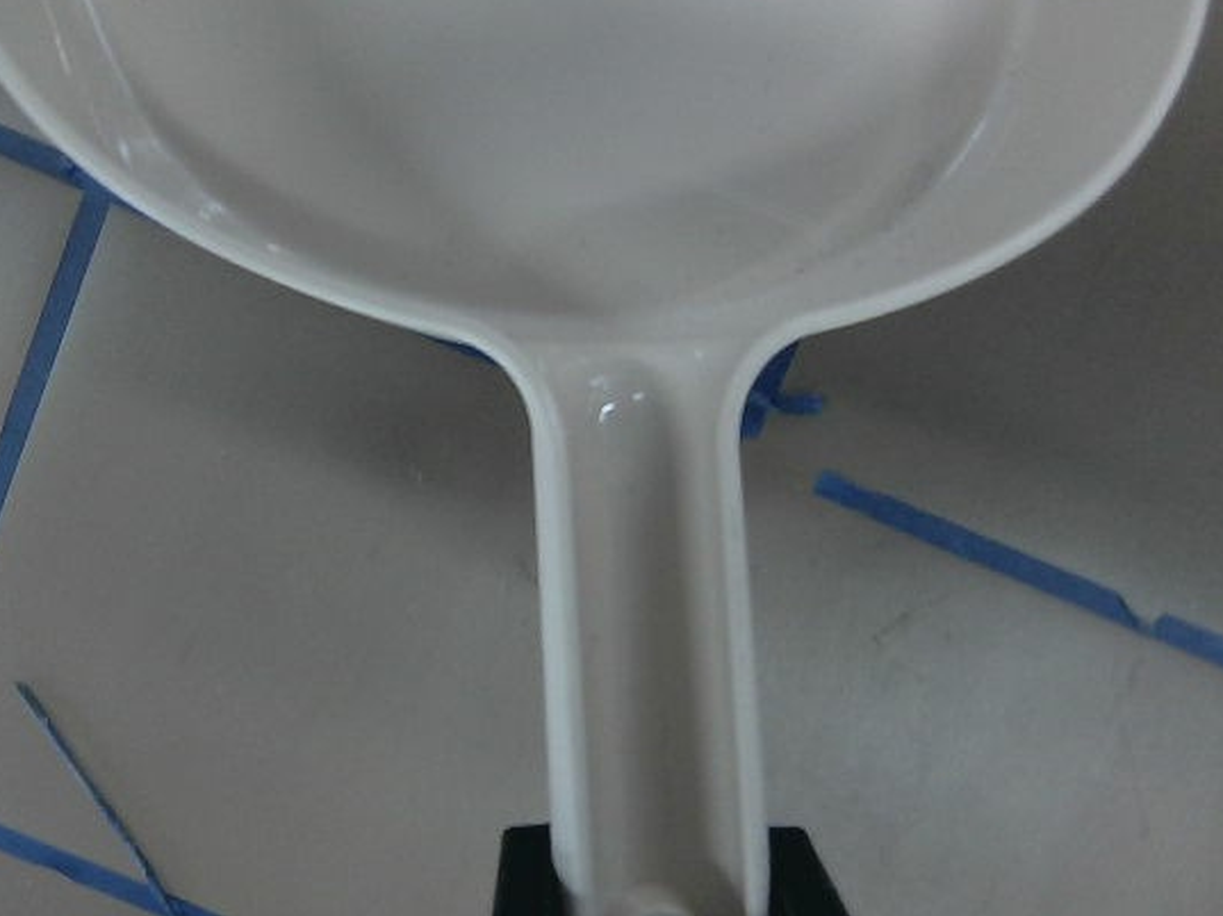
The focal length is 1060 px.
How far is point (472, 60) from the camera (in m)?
0.204
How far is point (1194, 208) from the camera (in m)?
0.357
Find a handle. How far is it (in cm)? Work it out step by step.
Pixel: (636, 443)
Endpoints: (548, 712), (755, 701)
Span in the image = sqrt((755 - 548)**2 + (712 - 701)**2) = 207 px
Real span ~ 2.8 cm
Distance = focal length * real span / span in the image = 1060 * 2.8 / 207 = 14.3 cm
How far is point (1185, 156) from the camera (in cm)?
35.6
